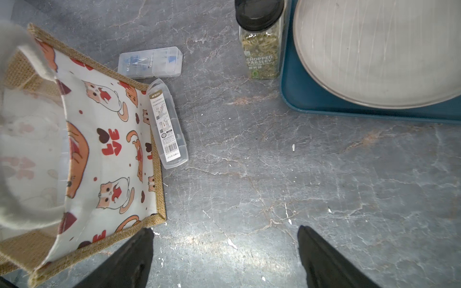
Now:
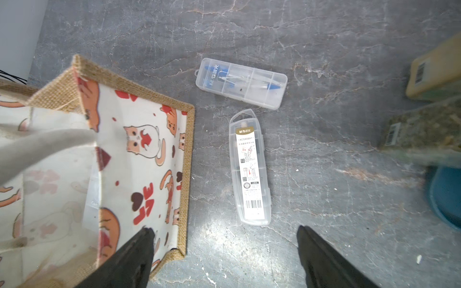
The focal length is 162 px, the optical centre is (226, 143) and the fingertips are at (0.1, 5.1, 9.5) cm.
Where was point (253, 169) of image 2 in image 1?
[166, 121]
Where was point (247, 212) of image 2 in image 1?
[167, 156]
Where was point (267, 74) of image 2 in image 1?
[165, 51]
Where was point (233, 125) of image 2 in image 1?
[149, 95]
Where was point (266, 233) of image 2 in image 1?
[189, 173]
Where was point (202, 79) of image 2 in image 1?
[121, 68]
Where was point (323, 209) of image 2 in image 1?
[224, 137]
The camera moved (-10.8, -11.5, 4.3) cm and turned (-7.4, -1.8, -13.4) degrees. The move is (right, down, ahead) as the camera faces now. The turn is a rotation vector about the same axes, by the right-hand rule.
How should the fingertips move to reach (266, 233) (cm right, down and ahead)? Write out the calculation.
Same point in image 1: (189, 173)
Lens distortion: small
Without the rotation = (189, 173) rotated by (7.4, 1.8, 13.4) degrees = (191, 143)
Parallax in y = 143 - 233 = -90 px
Pixels from centre = 143 - 143 = 0 px
Depth = (focal length * move down - pixels from centre * move ahead) / parallax = (162 * (-11.5) - 0 * 4.3) / (-90) = (-1863 - 0) / (-90) = -1863 / (-90) = 20.7 cm
Right of the camera ≈ 5.1 cm
Down from the camera ≈ 10.8 cm
From the fingertips = (right, down, depth) - fingertips = (5.1, 10.8, 20.7) - (0.1, 5.1, 9.5) = (5.0, 5.7, 11.2) cm
Would closing now pinch that exact spot? no
